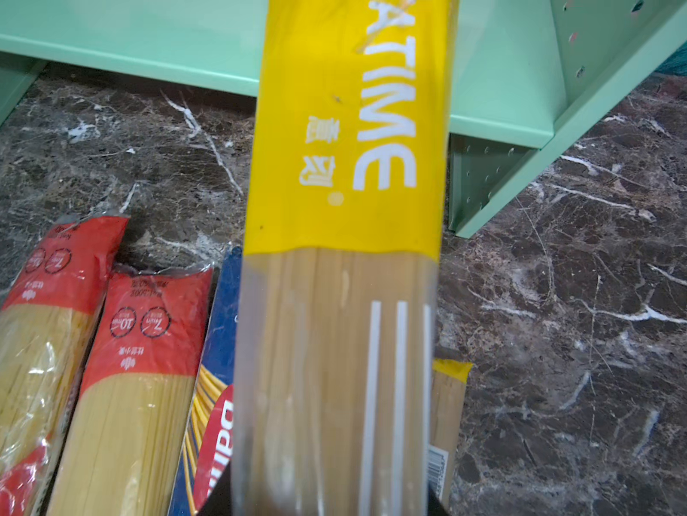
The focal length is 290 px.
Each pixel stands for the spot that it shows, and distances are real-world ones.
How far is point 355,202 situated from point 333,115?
23 millimetres

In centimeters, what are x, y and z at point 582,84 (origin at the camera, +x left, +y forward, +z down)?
(-13.2, 17.7, -9.1)

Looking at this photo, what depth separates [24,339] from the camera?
0.590 ft

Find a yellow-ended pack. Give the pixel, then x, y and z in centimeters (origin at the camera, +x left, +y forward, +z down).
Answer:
(338, 179), at (0.1, 6.8, -1.7)

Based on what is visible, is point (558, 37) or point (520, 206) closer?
point (558, 37)

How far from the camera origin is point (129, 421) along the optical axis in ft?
0.557

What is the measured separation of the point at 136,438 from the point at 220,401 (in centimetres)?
5.5

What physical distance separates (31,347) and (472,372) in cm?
32.8

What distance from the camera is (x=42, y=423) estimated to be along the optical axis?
170 millimetres

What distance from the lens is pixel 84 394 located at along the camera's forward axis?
179 millimetres

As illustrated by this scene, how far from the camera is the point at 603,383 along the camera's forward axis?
0.841 feet

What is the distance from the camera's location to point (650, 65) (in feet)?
0.452

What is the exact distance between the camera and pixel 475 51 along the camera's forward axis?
19.6 centimetres

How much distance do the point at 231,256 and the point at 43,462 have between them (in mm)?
172

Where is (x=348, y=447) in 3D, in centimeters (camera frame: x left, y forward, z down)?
(-0.1, 5.3, 3.3)

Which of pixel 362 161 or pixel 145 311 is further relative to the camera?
pixel 145 311

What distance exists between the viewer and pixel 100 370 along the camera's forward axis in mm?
182

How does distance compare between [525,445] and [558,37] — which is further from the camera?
[525,445]
